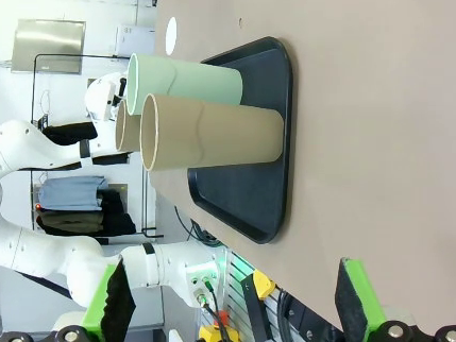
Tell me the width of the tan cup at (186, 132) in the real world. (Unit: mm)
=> Around 69 mm
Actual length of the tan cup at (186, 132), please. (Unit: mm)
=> Around 170 mm
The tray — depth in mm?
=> Around 544 mm
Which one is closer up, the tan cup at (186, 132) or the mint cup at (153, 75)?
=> The tan cup
